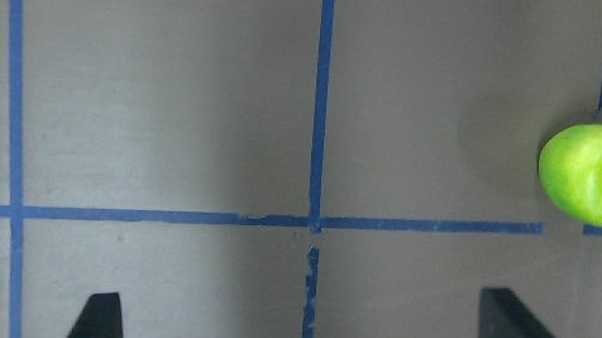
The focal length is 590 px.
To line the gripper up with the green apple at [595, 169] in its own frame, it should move 0.251 meters to the right and 0.035 meters down.
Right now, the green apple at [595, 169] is 0.386 meters from the gripper tips.
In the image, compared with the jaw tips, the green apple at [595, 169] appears higher.
